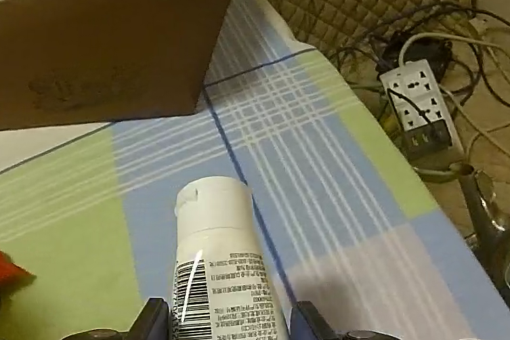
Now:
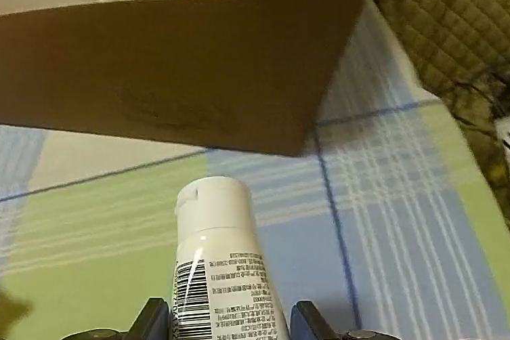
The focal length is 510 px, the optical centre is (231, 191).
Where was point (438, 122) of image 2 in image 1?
[316, 66]
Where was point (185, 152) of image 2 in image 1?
[91, 129]
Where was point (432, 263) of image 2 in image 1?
[326, 178]
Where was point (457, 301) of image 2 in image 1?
[354, 204]
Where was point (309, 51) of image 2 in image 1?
[190, 20]
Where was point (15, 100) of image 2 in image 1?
out of view
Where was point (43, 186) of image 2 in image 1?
out of view
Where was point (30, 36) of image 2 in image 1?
out of view
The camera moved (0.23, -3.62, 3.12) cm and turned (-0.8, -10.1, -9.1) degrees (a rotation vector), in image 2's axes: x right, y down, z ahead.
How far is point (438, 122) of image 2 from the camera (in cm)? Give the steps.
Match in image 1: (316, 66)
Lens distortion: too large to triangulate
Depth by eye ≈ 31.3 cm
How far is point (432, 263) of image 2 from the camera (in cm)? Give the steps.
Match in image 1: (326, 178)
Lens distortion: too large to triangulate
Depth by eye ≈ 24.7 cm
